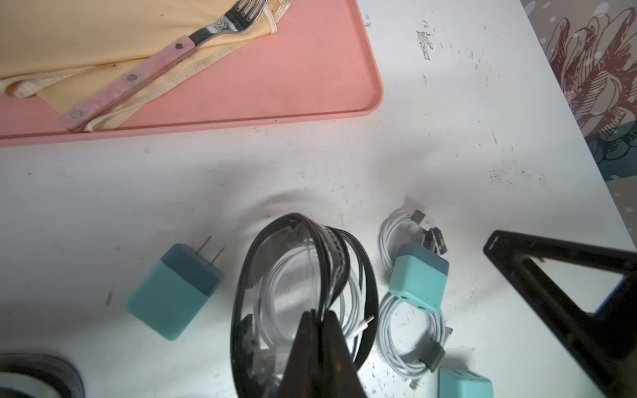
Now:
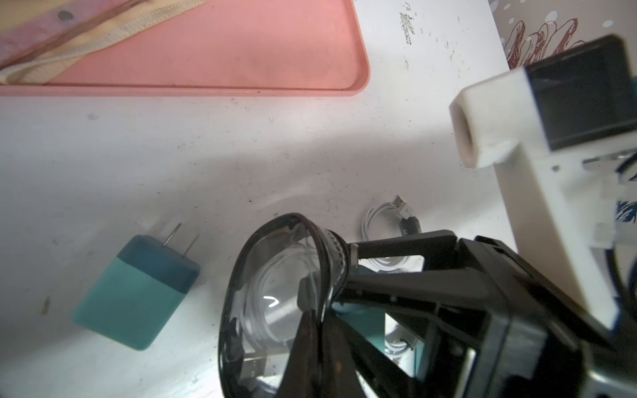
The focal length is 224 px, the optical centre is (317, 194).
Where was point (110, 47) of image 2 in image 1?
[162, 96]
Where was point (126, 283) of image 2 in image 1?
[164, 283]
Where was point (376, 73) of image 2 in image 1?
[391, 91]
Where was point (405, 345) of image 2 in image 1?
[424, 366]
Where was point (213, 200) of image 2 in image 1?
[236, 215]
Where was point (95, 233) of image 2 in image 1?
[145, 242]
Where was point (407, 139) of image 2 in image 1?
[426, 152]
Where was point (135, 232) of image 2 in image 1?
[175, 241]
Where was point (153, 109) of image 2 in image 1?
[191, 141]
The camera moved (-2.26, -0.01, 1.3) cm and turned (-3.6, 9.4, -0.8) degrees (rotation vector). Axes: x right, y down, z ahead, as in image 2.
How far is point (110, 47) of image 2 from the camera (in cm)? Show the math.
In image 1: (162, 96)
Lens distortion: small, but non-square pixels can throw off triangulation
Depth by eye ~ 15.1 cm
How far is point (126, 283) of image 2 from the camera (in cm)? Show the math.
In image 1: (164, 283)
Lens distortion: small
Without the rotation = (164, 283) rotated by (3.6, -9.4, 0.8) degrees = (106, 276)
Shift in x = 106 - 126 = -20 px
Pixels from centre = 106 - 317 = -211 px
Depth = (focal length * move right - pixels from centre * move ahead) / shift = (224 * (-2.26) - (-211) * 1.3) / (-20) = (-506.24 - (-274.3)) / (-20) = -231.94 / (-20) = 11.6 cm
